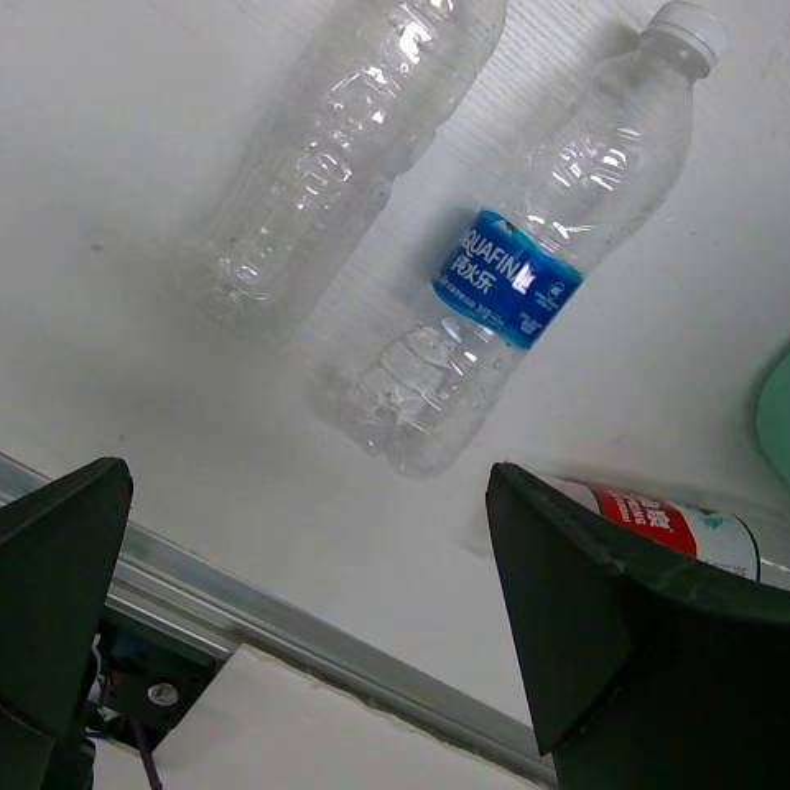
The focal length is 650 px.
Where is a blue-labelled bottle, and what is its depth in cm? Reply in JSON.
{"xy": [588, 188], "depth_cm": 25.8}
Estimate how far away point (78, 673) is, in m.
0.12
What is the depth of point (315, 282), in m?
0.33
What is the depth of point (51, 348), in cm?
34.0
